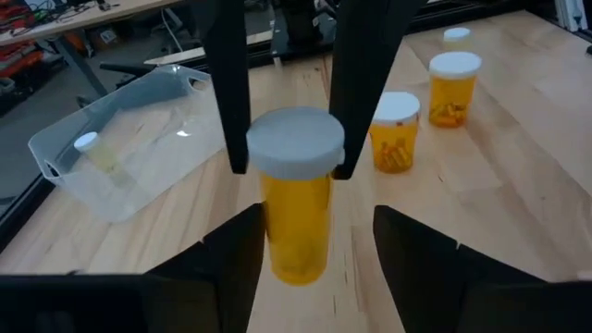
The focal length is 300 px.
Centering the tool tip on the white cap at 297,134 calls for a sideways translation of 1.0 centimetres to the left.
